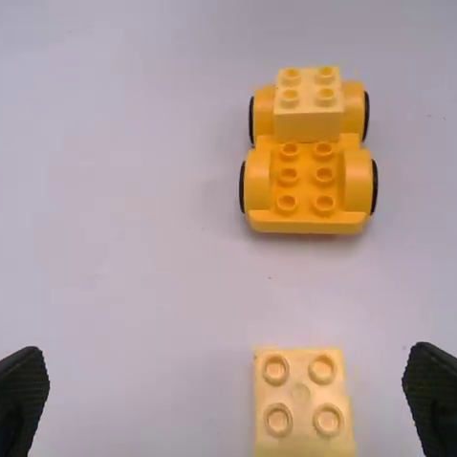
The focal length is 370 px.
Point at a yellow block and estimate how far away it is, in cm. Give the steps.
Location: (303, 408)
Opposite edges: (255, 402), (349, 402)
Span in pixels = 349 - 255 = 94 px
Real span: about 3.1 cm
Distance from the camera = focal length * real span / span in pixels = 370 * 3.1 / 94 = 12.2 cm
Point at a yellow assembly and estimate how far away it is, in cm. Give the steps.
Location: (309, 177)
Opposite edges: (251, 150), (366, 150)
Span in pixels = 366 - 251 = 115 px
Real span: about 5.1 cm
Distance from the camera = focal length * real span / span in pixels = 370 * 5.1 / 115 = 16.4 cm
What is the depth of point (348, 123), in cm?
17.8
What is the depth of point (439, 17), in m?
0.26
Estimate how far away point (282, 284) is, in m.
0.17
